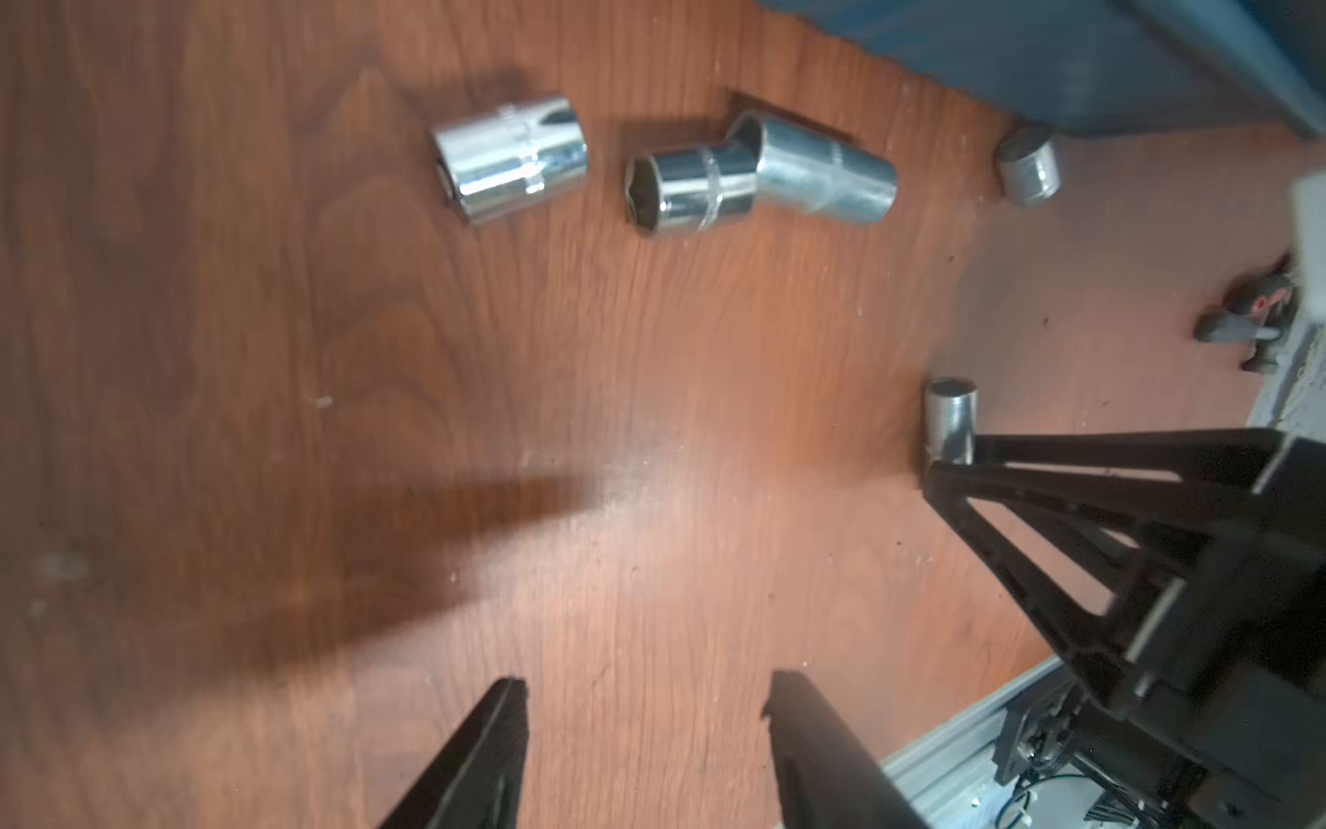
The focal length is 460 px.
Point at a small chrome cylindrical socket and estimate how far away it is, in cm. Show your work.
Position in the image: (513, 157)
Opposite edges: (441, 179), (584, 137)
Apparent span = √((584 - 441)² + (179 - 137)²) = 149 px
Actual span ≈ 2.6 cm
Distance = focal length · actual span / apparent span = 460 · 2.6 / 149 = 8.0 cm
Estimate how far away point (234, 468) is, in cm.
8.5
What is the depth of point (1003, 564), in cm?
16.8
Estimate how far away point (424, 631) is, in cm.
11.2
